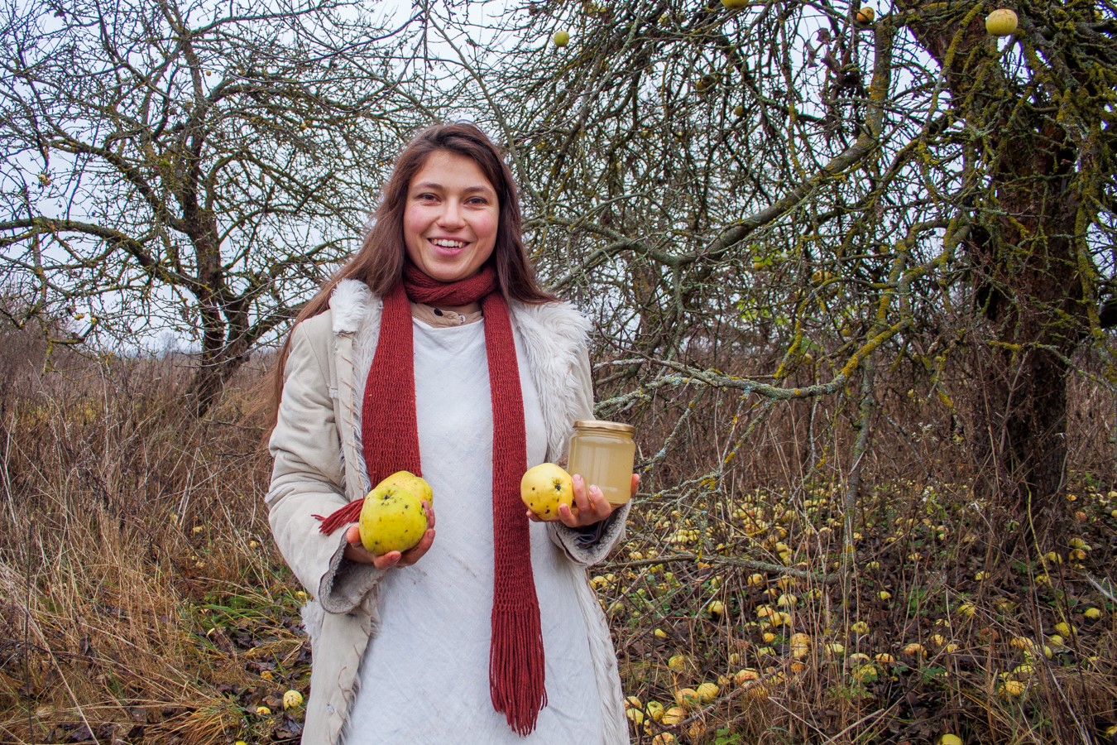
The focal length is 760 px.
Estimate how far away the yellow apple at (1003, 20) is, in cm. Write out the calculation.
Edges: (985, 22), (1018, 22)
Actual size ≈ 10.8 cm
Size in pixels = 1018 − 985 = 33 px
Distance from the camera = focal length × actual size / size in pixels = 760 × 10.8 / 33 = 248.7 cm
